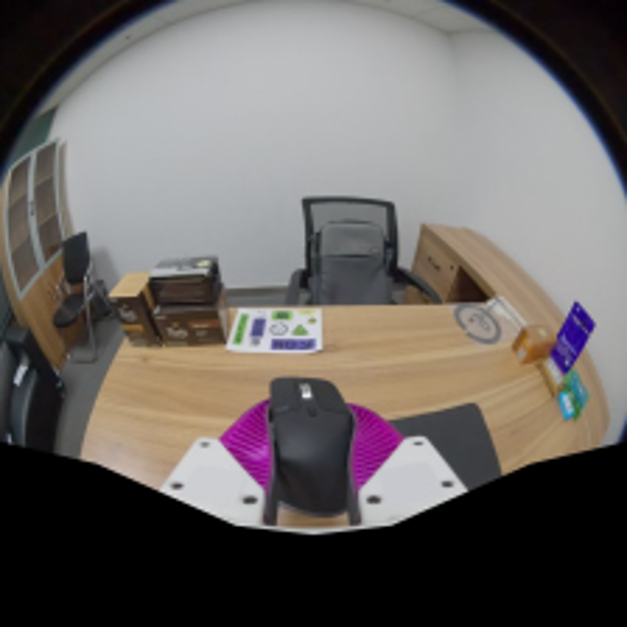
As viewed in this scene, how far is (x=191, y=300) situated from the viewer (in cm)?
42.4

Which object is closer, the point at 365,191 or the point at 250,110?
the point at 250,110

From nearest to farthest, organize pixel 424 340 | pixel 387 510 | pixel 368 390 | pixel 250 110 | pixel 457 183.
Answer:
pixel 387 510 → pixel 368 390 → pixel 424 340 → pixel 250 110 → pixel 457 183

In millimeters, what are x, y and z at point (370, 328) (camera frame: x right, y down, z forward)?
(130, 37, 550)

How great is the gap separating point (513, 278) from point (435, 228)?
549 mm

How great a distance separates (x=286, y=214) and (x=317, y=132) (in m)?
0.578

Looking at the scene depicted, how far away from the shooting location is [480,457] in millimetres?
289

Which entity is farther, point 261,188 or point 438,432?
point 261,188

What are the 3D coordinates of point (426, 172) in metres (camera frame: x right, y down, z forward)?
(0.766, -0.953, 1.329)

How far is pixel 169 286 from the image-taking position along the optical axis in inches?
15.70

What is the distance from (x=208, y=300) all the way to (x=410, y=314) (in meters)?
0.473

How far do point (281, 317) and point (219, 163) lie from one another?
4.143ft

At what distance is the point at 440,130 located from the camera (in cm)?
111.8

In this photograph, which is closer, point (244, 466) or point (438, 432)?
point (244, 466)

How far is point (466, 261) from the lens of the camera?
890 mm

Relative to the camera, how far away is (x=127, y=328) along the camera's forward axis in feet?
1.383

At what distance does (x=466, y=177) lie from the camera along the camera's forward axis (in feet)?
4.321

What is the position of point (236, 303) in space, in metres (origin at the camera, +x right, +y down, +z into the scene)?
(-0.592, -0.068, 1.815)

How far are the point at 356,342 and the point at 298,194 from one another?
4.052 feet

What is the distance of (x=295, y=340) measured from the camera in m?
0.512

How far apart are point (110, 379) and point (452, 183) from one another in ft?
6.717

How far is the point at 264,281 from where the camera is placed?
1799 millimetres

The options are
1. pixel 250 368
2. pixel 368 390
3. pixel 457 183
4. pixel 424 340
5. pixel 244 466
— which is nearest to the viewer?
pixel 244 466
